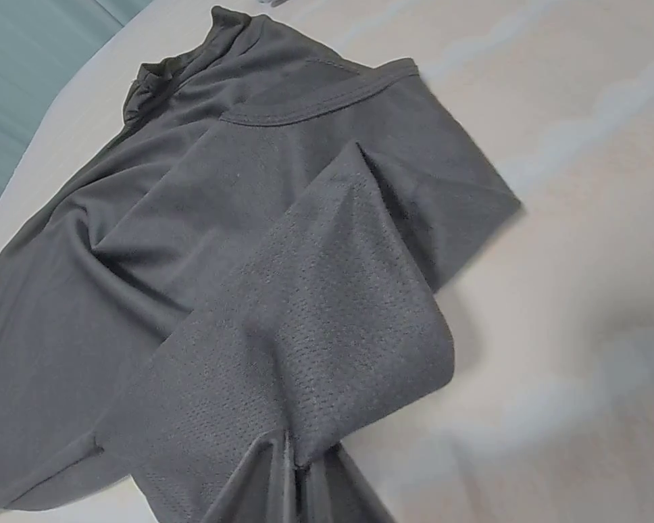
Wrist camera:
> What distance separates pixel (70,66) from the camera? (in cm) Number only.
126.0
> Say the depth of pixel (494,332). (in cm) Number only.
10.4
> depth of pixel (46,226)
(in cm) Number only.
32.4
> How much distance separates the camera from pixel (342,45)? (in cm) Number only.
20.5
